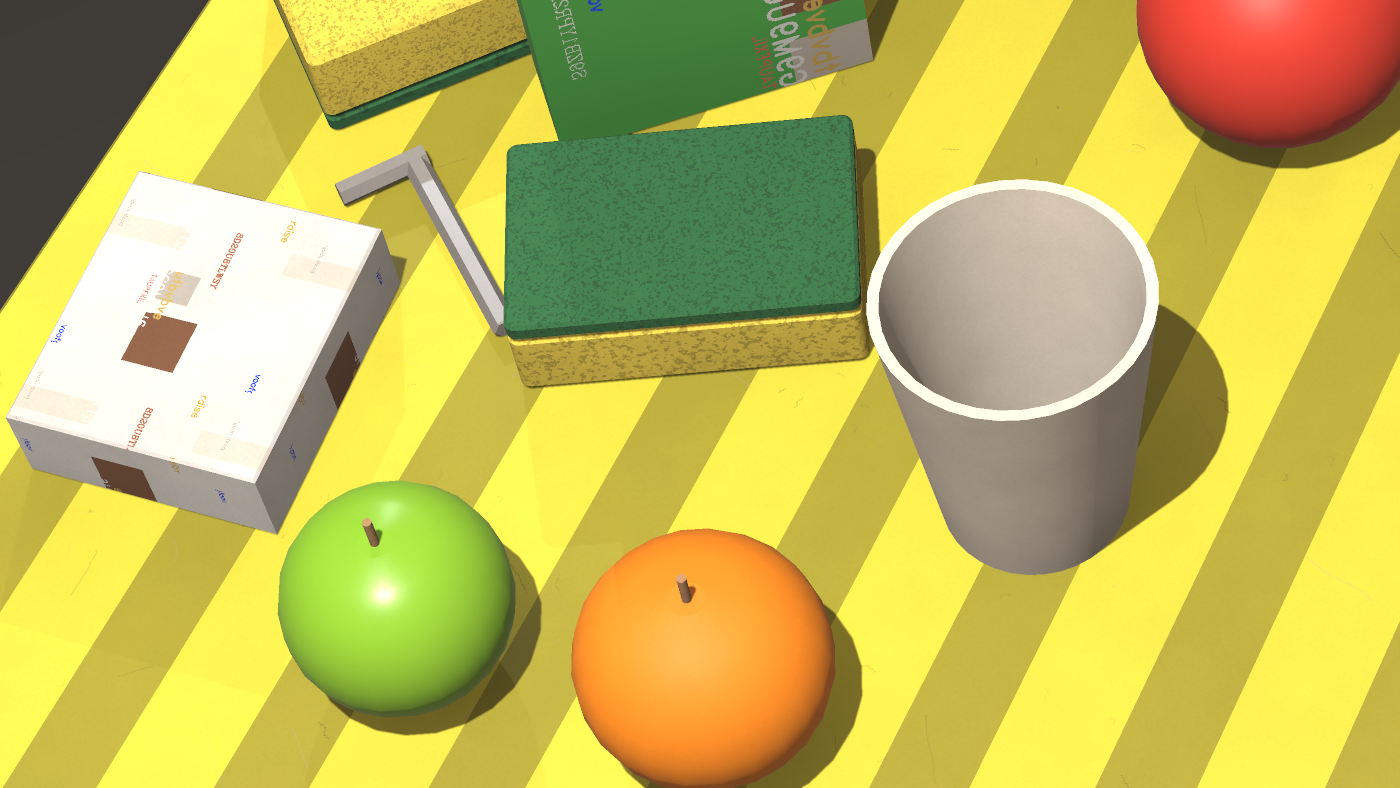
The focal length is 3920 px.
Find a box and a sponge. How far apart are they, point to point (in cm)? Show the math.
Box: at (205, 351), depth ~ 107.0 cm
Sponge: at (685, 251), depth ~ 106.4 cm
Offset in the image plane ~ 13.4 cm
Depth offset = 107.0 - 106.4 = 0.6 cm
Total distance = sqrt(offset in the image plane**2 + depth offset**2) = sqrt(13.4**2 + 0.6**2) = 13.4 cm
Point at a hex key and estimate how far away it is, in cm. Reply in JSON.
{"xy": [442, 220], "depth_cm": 111.0}
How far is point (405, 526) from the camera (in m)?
0.997
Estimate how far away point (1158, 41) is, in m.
1.062
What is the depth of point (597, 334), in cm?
106.1
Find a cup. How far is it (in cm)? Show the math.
Pixel: (1020, 340)
Edges: (879, 355), (1144, 394)
Apparent size = sqrt((1144 - 879)**2 + (394 - 355)**2) = 268 px
Physical size ~ 6.7 cm
Distance = focal length * physical size / apparent size = 3920 * 6.7 / 268 = 98.0 cm
